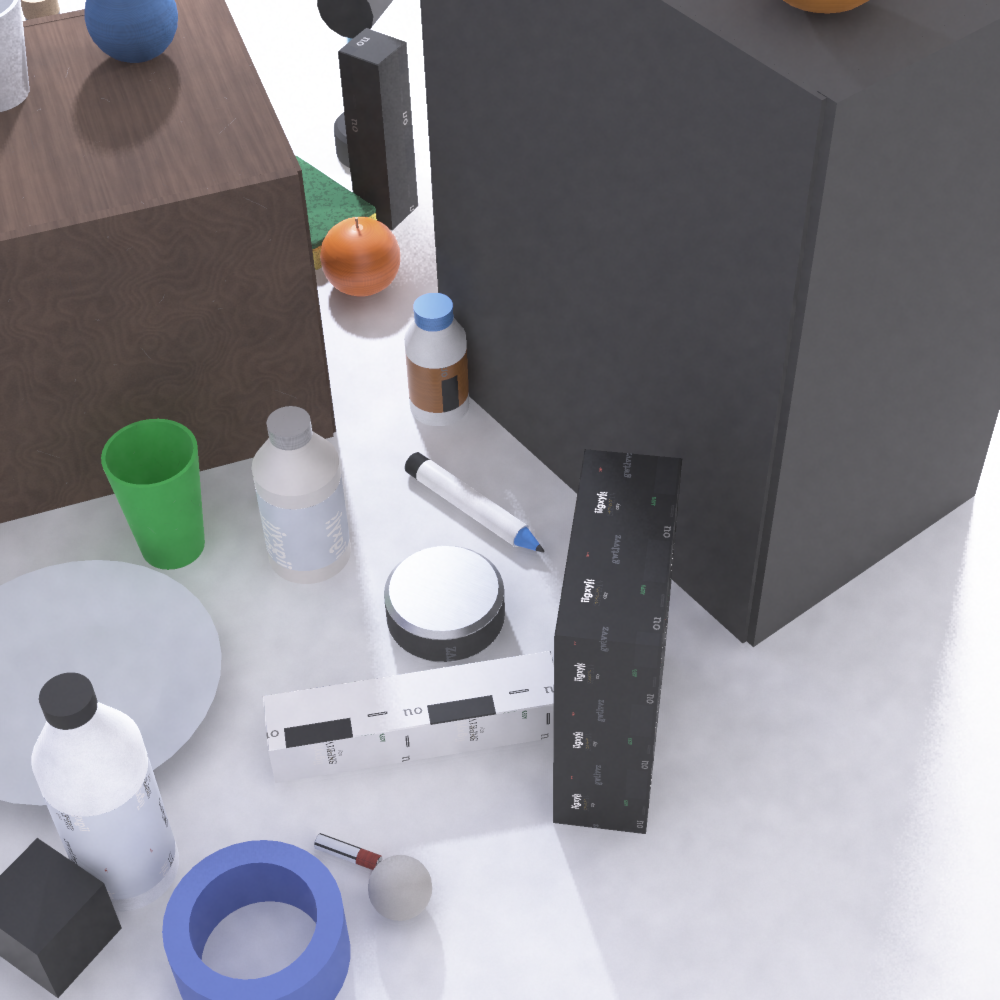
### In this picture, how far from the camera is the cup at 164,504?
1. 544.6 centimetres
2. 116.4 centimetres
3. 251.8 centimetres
2

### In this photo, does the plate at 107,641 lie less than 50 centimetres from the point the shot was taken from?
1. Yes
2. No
2

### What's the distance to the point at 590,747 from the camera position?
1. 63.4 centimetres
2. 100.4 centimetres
2

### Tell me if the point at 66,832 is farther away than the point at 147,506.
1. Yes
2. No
2

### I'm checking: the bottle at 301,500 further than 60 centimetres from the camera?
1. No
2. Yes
2

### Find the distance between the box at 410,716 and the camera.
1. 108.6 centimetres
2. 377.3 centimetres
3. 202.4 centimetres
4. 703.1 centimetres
1

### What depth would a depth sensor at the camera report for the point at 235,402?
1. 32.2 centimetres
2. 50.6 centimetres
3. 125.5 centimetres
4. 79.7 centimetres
3

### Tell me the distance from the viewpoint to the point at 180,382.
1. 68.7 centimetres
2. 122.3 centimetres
2

